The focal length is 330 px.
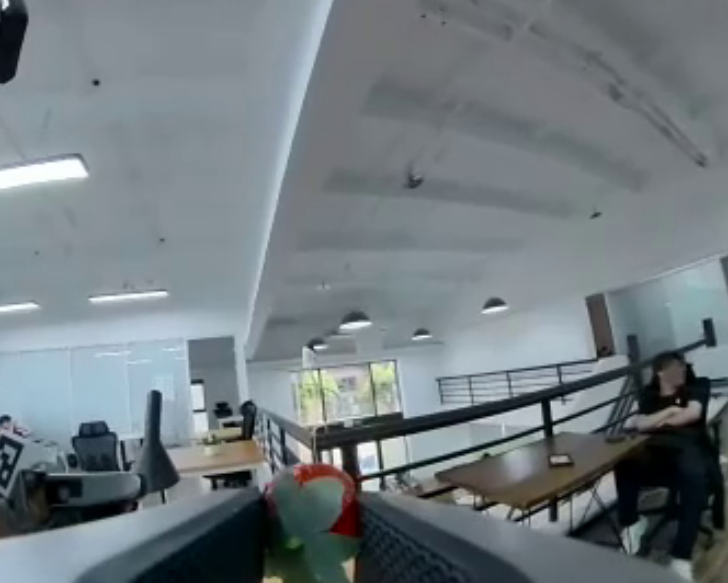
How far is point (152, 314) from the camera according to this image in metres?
5.169

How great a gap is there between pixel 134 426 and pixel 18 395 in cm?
227.5

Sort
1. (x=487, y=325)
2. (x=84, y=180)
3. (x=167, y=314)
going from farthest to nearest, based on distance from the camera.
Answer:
(x=487, y=325), (x=167, y=314), (x=84, y=180)

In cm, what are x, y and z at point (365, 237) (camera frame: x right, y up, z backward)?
(2.6, 90.6, -559.3)

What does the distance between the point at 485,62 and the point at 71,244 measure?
219.40 inches

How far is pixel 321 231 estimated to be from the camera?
5141 millimetres

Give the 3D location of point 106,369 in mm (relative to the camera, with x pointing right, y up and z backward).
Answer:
(-4403, -1254, -4517)

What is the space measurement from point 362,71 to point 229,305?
5.504 meters

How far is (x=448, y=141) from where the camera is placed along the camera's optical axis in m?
3.552

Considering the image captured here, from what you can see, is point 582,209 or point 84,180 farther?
point 582,209

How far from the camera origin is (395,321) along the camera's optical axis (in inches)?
330.94

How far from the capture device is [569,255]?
6.211 metres

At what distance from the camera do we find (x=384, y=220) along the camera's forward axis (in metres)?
5.169

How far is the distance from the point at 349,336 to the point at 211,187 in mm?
4862

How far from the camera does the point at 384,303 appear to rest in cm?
790.9

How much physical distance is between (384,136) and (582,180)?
133.92 inches

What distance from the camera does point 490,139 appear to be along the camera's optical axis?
3401 millimetres

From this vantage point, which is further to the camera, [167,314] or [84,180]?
[167,314]

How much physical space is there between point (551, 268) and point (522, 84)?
4500mm

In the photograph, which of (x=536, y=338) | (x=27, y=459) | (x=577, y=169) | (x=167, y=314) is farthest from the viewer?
(x=536, y=338)

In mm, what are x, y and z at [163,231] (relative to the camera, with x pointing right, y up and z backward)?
(-2848, 941, -4224)

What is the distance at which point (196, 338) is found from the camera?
5336mm

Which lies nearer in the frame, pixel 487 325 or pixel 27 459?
pixel 27 459
